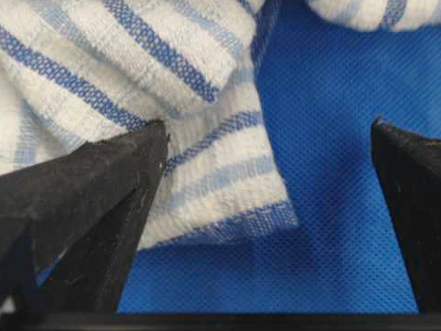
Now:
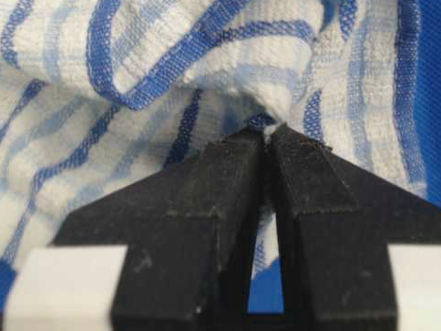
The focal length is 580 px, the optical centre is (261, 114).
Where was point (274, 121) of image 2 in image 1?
moved
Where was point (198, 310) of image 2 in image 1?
on the gripper
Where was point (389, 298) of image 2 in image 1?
on the gripper
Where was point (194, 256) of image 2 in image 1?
on the gripper
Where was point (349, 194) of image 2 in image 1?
on the gripper
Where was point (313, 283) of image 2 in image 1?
on the gripper
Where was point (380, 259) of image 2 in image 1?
on the gripper
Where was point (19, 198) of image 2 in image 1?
out of view
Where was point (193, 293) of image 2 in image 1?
on the gripper
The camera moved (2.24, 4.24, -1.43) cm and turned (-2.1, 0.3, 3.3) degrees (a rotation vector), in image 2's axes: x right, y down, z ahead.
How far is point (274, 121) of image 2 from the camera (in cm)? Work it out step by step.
Same point in image 1: it moved, so can't triangulate
Estimated depth ≈ 13.9 cm
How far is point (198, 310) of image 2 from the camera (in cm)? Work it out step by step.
Same point in image 1: it moves with the camera, so can't triangulate
Estimated depth ≈ 7.2 cm
